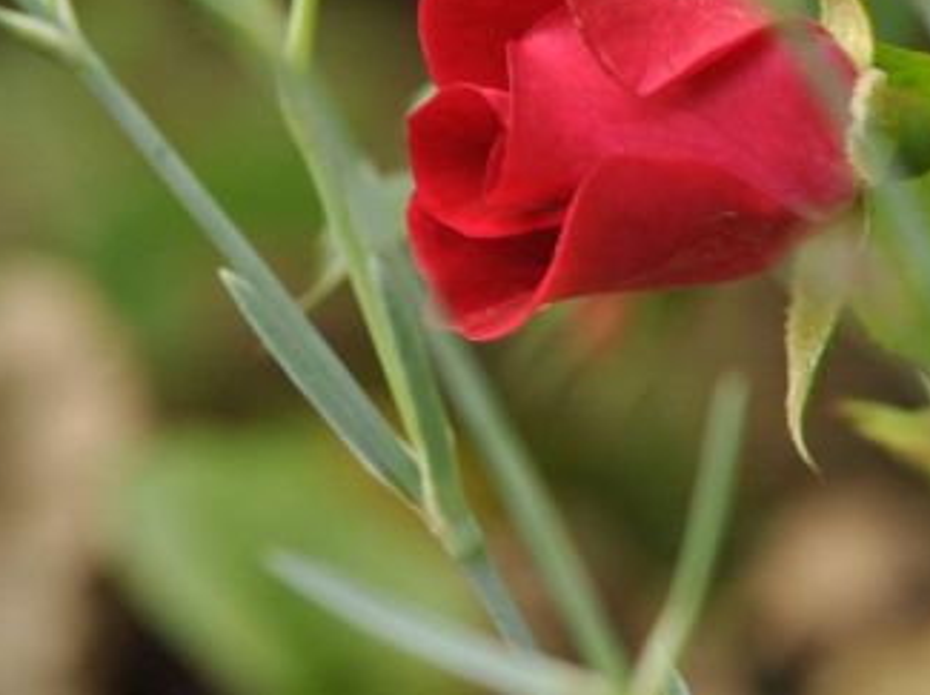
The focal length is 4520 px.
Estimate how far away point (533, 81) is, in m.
0.324
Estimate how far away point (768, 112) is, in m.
0.330
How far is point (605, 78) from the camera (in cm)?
32.7
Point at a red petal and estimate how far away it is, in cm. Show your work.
Location: (679, 121)
Edge pixels: (513, 121), (839, 121)
Apparent span = 839 − 513 = 326 px
True span ≈ 2.4 cm
Distance = focal length × true span ÷ apparent span = 4520 × 2.4 ÷ 326 = 33.3 cm
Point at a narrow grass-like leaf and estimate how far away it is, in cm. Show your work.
Location: (530, 504)
Edge pixels: (439, 330), (616, 676)
Apparent span = √((616 − 439)² + (676 − 330)²) = 389 px
True span ≈ 2.5 cm
Distance = focal length × true span ÷ apparent span = 4520 × 2.5 ÷ 389 = 29.0 cm
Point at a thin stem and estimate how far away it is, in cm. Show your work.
Location: (253, 267)
Edge pixels: (81, 55), (419, 501)
Apparent span = √((419 − 81)² + (501 − 55)²) = 560 px
True span ≈ 3.9 cm
Distance = focal length × true span ÷ apparent span = 4520 × 3.9 ÷ 560 = 31.5 cm
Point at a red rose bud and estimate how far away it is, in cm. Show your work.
Location: (608, 130)
Edge pixels: (413, 112), (842, 147)
Apparent span = √((842 − 413)² + (147 − 112)²) = 430 px
True span ≈ 3.1 cm
Distance = focal length × true span ÷ apparent span = 4520 × 3.1 ÷ 430 = 32.6 cm
